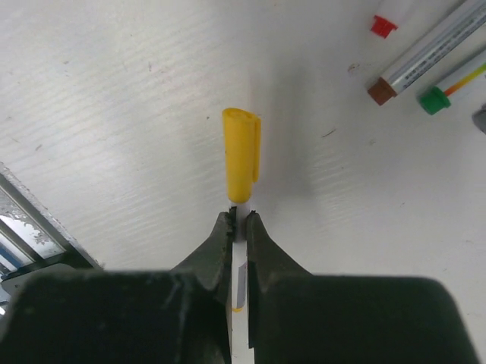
Measured side to side, is the yellow cap at x=241, y=125 larger than 0.03 metres? True or false? Answer: False
Depth estimate for the yellow cap at x=241, y=125, please. Give it in meters. Answer: 0.106 metres
